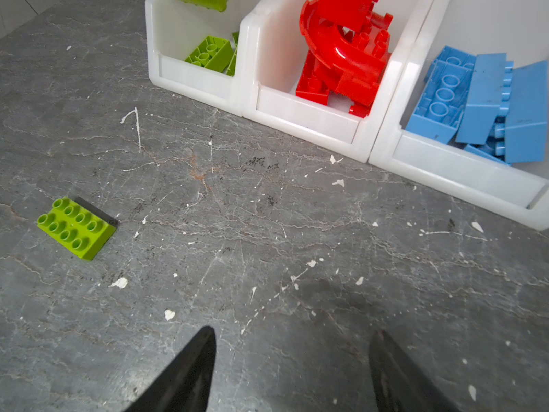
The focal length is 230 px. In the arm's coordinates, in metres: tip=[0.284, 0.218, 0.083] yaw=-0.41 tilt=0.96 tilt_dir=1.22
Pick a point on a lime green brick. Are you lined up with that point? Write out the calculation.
Lime green brick: at (79, 230)
Going straight down, the gripper lands at: (300, 337)
Error right in the picture ≈ -0.188 m
Error up in the picture ≈ 0.077 m
Picture right, in the arm's axes = (cos(yaw), sin(yaw)) = (cos(-0.41), sin(-0.41)) = (0.917, -0.399)
Picture up, in the arm's axes = (-sin(yaw), cos(yaw)) = (0.399, 0.917)
Move = error right * picture right + error up * picture up = -0.188 * (0.917, -0.399) + 0.077 * (0.399, 0.917) = (-0.142, 0.146) m
New position = tip + move = (0.284, 0.218) + (-0.142, 0.146) = (0.142, 0.364) m
Length of the move = sqrt((-0.142)^2 + 0.146^2) = 0.204 m
Lined up (within 0.02 m)? 0.204 >= 0.02, so no
